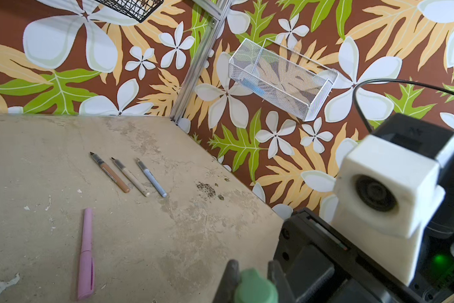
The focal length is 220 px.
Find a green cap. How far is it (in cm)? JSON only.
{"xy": [256, 291], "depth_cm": 6.2}
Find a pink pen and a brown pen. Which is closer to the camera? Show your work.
Pink pen: at (87, 263), depth ≈ 29.2 cm
Brown pen: at (97, 159), depth ≈ 45.3 cm
Comparison: 29.2 < 45.3
Closer to the camera: pink pen
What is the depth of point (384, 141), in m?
0.10
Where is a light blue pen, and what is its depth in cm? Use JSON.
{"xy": [141, 165], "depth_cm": 51.4}
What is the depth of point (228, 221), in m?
0.53
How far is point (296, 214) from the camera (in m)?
0.16
